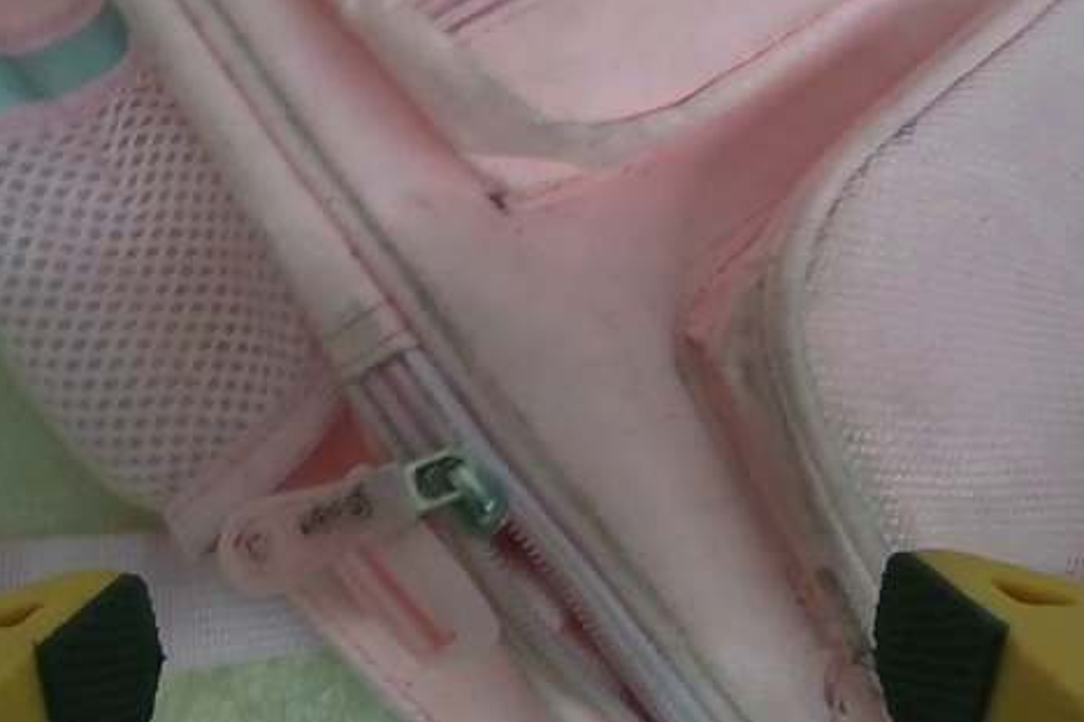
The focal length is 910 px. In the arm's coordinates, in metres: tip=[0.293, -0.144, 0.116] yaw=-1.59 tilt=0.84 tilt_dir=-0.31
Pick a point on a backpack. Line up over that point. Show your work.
Backpack: at (504, 388)
Spot straight below the gripper: (421, 606)
Error right in the picture ≈ 0.009 m
Error up in the picture ≈ 0.030 m
Picture right, in the arm's axes = (cos(yaw), sin(yaw)) = (cos(-1.59), sin(-1.59)) = (-0.019, -1.000)
Picture up, in the arm's axes = (-sin(yaw), cos(yaw)) = (1.000, -0.019)
Move = error right * picture right + error up * picture up = 0.009 * (-0.019, -1.000) + 0.030 * (1.000, -0.019) = (0.030, -0.010) m
Goal = tip + move = (0.293, -0.144) + (0.030, -0.010) = (0.323, -0.154) m
Distance to move = sqrt(0.030^2 + (-0.010)^2) = 0.032 m
Lined up already (within 0.02 m)? 0.032 >= 0.02, so no
